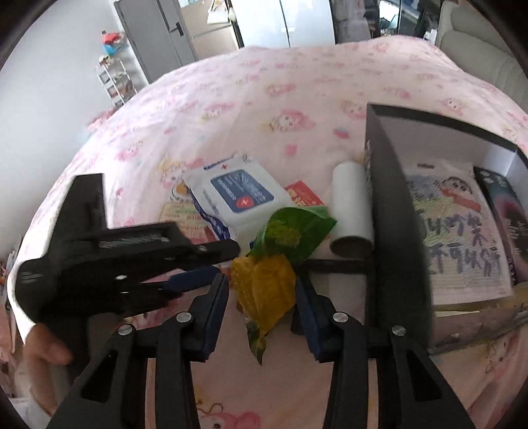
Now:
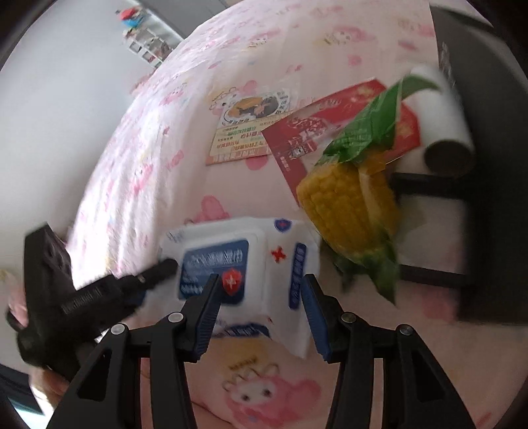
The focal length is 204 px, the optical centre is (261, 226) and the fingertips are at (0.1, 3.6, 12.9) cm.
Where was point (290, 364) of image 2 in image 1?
[231, 401]
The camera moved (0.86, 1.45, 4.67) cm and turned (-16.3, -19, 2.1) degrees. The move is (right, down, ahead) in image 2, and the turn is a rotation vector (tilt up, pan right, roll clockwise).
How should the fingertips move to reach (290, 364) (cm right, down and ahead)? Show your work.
Match in image 1: (231, 401)
Lens distortion: too large to triangulate
Estimated depth: about 11.3 cm
Right of the camera: about 2.0 cm
Down from the camera: about 9.3 cm
From the fingertips = (right, down, depth) - fingertips = (2.0, 9.3, 11.3) - (0.1, 3.6, 12.9) = (1.9, 5.7, -1.6) cm
Would the fingertips close on that exact spot? no
